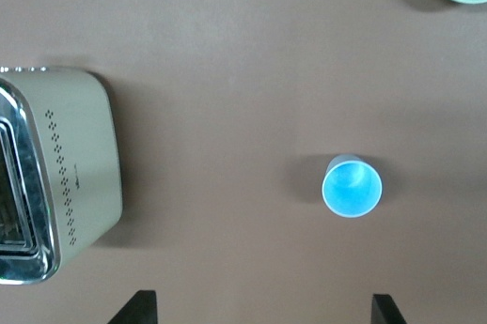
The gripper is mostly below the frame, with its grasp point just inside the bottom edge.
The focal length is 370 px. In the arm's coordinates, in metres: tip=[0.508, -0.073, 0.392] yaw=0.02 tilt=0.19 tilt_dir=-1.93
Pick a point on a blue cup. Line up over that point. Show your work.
Blue cup: pixel (353, 188)
Spot straight below the gripper: (298, 148)
Gap right in the image ≈ 0.081 m
Gap up in the image ≈ -0.058 m
Image right, in the arm's axes = (cos(yaw), sin(yaw)) = (cos(0.02), sin(0.02)) = (1.000, 0.020)
Image up, in the arm's axes = (-sin(yaw), cos(yaw)) = (-0.020, 1.000)
Move = gap right · image right + gap up · image up = 0.081 · (1.000, 0.020) + (-0.058) · (-0.020, 1.000) = (0.082, -0.056) m
Target = tip + move = (0.508, -0.073) + (0.082, -0.056) = (0.590, -0.129) m
Distance to move = √(0.082² + (-0.056)²) = 0.099 m
Lined up before the move (within 0.02 m)? 0.099 ≥ 0.02, so no
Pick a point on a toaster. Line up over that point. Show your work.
Toaster: pixel (52, 166)
Spot straight below the gripper: (298, 148)
Gap right in the image ≈ -0.274 m
Gap up in the image ≈ 0.013 m (measured parallel to the ground, though from here the point appears below the landing spot)
Image right, in the arm's axes = (cos(yaw), sin(yaw)) = (cos(0.02), sin(0.02)) = (1.000, 0.020)
Image up, in the arm's axes = (-sin(yaw), cos(yaw)) = (-0.020, 1.000)
Move = gap right · image right + gap up · image up = -0.274 · (1.000, 0.020) + 0.013 · (-0.020, 1.000) = (-0.274, 0.008) m
Target = tip + move = (0.508, -0.073) + (-0.274, 0.008) = (0.234, -0.065) m
Distance to move = √((-0.274)² + 0.008²) = 0.274 m
Lined up before the move (within 0.02 m)? 0.274 ≥ 0.02, so no
